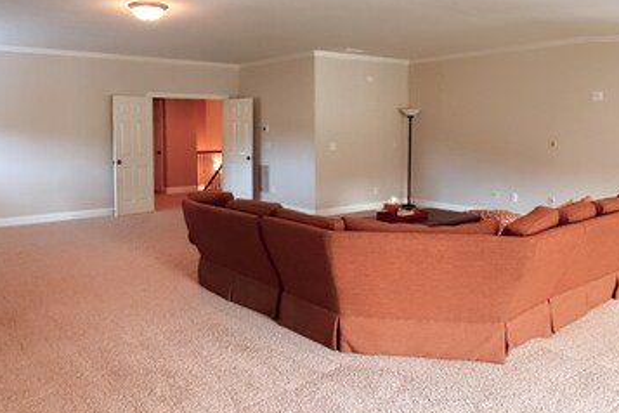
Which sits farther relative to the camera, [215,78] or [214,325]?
[215,78]

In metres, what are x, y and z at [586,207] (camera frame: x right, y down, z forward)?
(1.92, -0.01, 3.83)

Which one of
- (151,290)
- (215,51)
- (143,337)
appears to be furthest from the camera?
(215,51)

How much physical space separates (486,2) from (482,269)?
2.82 metres

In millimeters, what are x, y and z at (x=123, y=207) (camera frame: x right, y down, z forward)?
(-2930, 3, 8001)

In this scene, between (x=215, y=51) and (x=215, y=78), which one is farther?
(x=215, y=78)

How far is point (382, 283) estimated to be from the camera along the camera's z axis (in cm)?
316

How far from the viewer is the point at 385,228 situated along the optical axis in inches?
125

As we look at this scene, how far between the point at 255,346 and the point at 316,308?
1.51 feet

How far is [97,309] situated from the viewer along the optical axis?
13.1ft

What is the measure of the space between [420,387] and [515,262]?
88 centimetres

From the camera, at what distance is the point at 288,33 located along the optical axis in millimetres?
6157

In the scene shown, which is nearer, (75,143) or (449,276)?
(449,276)

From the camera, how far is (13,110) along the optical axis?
6849 mm

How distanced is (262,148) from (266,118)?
0.51 metres

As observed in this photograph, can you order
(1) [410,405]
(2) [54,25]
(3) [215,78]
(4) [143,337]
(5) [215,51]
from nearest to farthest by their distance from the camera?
1. (1) [410,405]
2. (4) [143,337]
3. (2) [54,25]
4. (5) [215,51]
5. (3) [215,78]

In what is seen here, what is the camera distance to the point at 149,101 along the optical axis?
816 cm

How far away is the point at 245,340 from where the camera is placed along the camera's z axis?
349 centimetres

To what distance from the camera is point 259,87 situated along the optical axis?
8710 mm

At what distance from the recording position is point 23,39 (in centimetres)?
624

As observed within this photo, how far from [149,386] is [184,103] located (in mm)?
8937

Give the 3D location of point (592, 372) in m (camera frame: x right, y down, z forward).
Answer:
(1.60, 0.94, 3.21)

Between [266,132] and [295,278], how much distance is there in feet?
18.1
